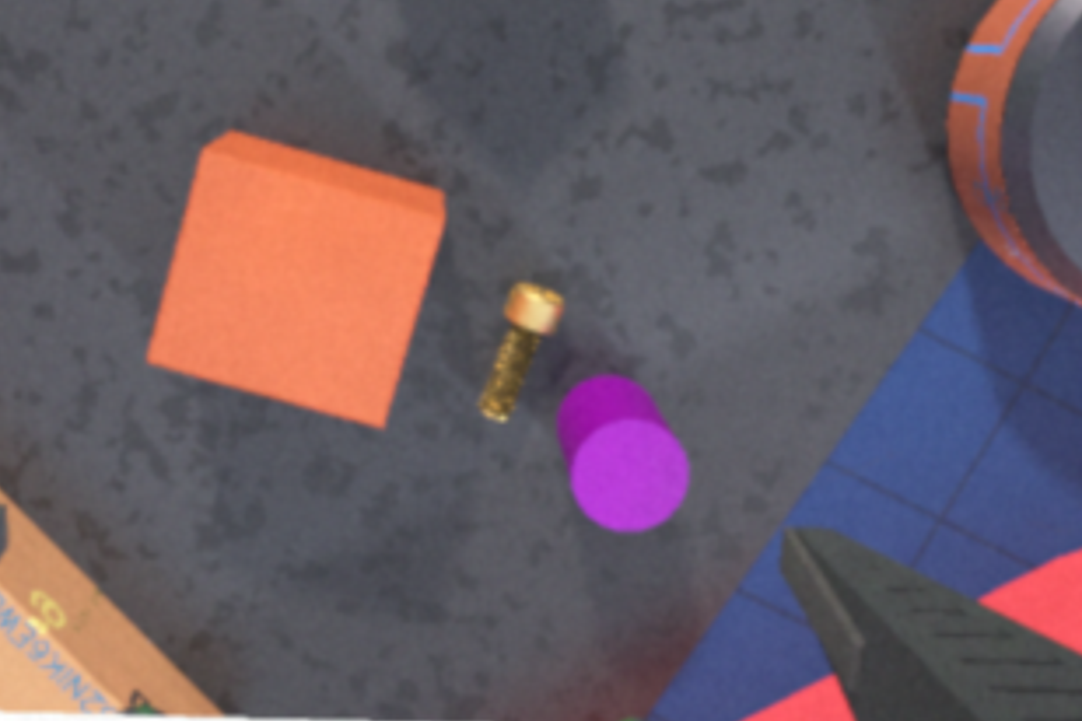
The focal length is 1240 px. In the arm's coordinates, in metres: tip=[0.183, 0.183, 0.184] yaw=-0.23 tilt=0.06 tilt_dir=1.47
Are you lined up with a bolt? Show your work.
Bolt: at (519, 344)
Spot straight below the gripper: (407, 309)
Offset right in the picture: about 0.025 m
Offset up in the picture: about -0.015 m
Picture right, in the arm's axes = (cos(yaw), sin(yaw)) = (cos(-0.23), sin(-0.23)) = (0.974, -0.228)
Picture up, in the arm's axes = (-sin(yaw), cos(yaw)) = (0.228, 0.974)
Move = offset right * picture right + offset up * picture up = 0.025 * (0.974, -0.228) + (-0.015) * (0.228, 0.974) = (0.021, -0.020) m
New position = tip + move = (0.183, 0.183) + (0.021, -0.020) = (0.204, 0.163) m
Distance to move = sqrt(0.021^2 + (-0.020)^2) = 0.029 m
Lined up (within 0.02 m)? 0.029 >= 0.02, so no
